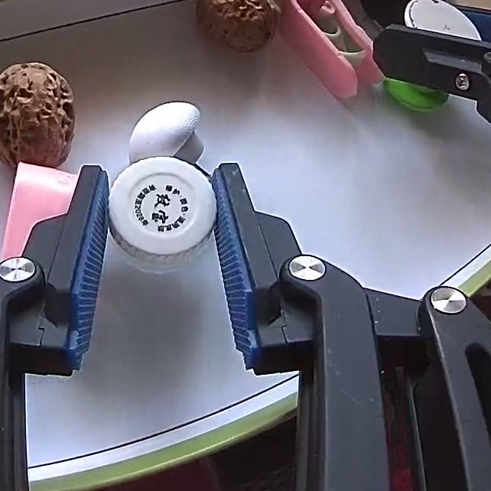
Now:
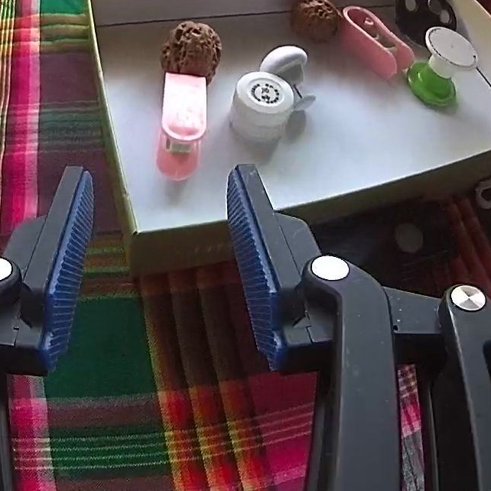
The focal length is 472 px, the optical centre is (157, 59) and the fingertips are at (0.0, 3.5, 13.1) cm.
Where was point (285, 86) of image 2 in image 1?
[195, 177]
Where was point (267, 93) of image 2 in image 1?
[164, 207]
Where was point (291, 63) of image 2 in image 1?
[182, 141]
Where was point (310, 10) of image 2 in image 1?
[225, 7]
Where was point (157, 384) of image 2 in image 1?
out of view
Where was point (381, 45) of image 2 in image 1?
[337, 50]
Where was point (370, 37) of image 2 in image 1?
[323, 37]
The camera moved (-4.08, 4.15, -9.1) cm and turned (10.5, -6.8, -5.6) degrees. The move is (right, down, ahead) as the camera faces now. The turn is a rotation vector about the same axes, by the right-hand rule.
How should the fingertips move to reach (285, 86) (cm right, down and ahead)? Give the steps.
Same point in image 1: (195, 177)
Lens distortion: small
Corrected for the turn = (195, 177) rotated by (-10.5, 6.8, 5.6) degrees = (240, 284)
Shift in y = 284 − 86 = 198 px
Pixels from centre = 284 − 59 = 225 px
Depth = (focal length × move down − pixels from centre × move ahead) ÷ shift = (472 × 4.15 − 225 × (-9.1)) ÷ 198 = (1958.8 − (-2047.5)) ÷ 198 = 4006.3 ÷ 198 = 20.2 cm
Right of the camera ≈ 5.7 cm
Down from the camera ≈ 1.2 cm
Offset = (right, down, depth) − fingertips = (5.7, 1.2, 20.2) − (0.0, 3.5, 13.1) = (5.7, -2.3, 7.1) cm
If I closed now, would that point be between the fingertips? no
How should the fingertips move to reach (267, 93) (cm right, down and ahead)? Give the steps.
Same point in image 1: (164, 207)
Lens distortion: small
Corrected for the turn = (164, 207) rotated by (-10.5, 6.8, 5.6) degrees = (203, 313)
Shift in y = 313 − 93 = 220 px
Pixels from centre = 313 − 59 = 254 px
Depth = (focal length × move down − pixels from centre × move ahead) ÷ shift = (472 × 4.15 − 254 × (-9.1)) ÷ 220 = (1958.8 − (-2311.4)) ÷ 220 = 4270.2 ÷ 220 = 19.4 cm
Right of the camera = (x − centre x) × depth ÷ focal length = (267 − 157) × 19.4 ÷ 472 = 4.5 cm
Down from the camera = (y − centre y) × depth ÷ focal length = (93 − 59) × 19.4 ÷ 472 = 1.4 cm
Offset = (right, down, depth) − fingertips = (4.5, 1.4, 19.4) − (0.0, 3.5, 13.1) = (4.5, -2.1, 6.3) cm
If I closed now, would that point be between the fingertips? no
